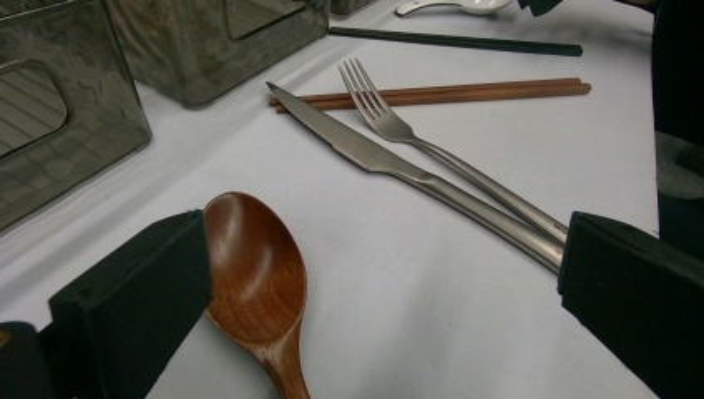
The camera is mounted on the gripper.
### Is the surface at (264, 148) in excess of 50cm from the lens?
no

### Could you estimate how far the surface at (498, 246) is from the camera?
17.9cm

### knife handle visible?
yes

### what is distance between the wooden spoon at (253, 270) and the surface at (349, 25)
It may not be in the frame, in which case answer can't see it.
26.3cm

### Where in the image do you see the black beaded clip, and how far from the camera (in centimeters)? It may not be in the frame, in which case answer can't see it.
can't see it

